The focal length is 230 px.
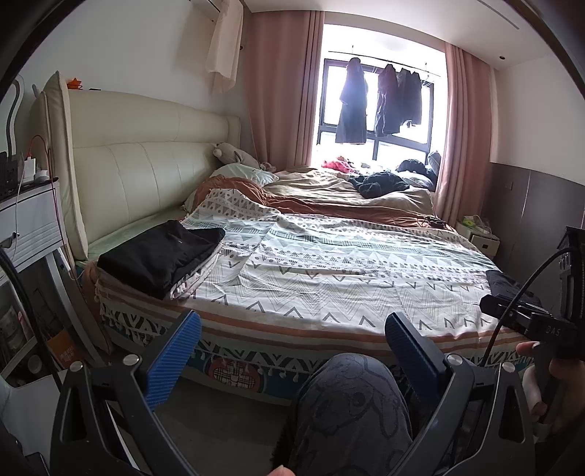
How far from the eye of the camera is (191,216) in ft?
3.265

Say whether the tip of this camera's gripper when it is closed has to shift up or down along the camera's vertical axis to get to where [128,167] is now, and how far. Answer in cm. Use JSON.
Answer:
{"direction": "up", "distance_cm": 37.0}

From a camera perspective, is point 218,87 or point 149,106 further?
point 218,87

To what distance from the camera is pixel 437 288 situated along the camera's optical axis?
1.977 feet

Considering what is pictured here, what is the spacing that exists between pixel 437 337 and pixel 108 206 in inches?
44.13

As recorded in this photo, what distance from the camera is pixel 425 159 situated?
97.58 inches

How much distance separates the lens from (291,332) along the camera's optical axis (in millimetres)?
425

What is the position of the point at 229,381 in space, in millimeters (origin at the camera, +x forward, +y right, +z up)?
(499, -158, -347)

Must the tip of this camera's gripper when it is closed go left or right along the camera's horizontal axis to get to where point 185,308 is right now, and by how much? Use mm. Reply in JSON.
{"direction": "left", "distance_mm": 230}

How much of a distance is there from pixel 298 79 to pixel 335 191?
3.503 ft

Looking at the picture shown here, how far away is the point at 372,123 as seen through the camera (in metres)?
2.404

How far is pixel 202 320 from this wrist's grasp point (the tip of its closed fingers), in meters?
0.374

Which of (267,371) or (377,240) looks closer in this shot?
(267,371)

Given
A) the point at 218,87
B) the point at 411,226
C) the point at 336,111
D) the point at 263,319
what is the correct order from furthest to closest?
1. the point at 336,111
2. the point at 218,87
3. the point at 411,226
4. the point at 263,319

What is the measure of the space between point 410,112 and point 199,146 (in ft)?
6.744

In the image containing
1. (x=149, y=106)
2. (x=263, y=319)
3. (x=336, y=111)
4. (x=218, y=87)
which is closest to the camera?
(x=263, y=319)

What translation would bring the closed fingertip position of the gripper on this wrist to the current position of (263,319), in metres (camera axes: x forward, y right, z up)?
(0.310, -0.056, -0.110)

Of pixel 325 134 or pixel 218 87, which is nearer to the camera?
pixel 218 87

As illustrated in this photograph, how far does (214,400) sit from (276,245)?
58.9 centimetres

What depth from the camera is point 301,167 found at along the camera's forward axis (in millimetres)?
1863

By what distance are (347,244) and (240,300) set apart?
1.786 ft

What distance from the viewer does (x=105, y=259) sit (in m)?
0.412

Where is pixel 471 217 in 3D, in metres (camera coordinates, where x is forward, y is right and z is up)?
(1.594, 1.678, 0.281)

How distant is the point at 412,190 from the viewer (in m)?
1.513

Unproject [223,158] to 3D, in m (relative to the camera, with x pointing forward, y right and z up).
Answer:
(1.463, -0.474, 0.628)

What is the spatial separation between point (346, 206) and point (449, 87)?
1777 mm

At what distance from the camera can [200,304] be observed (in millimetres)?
452
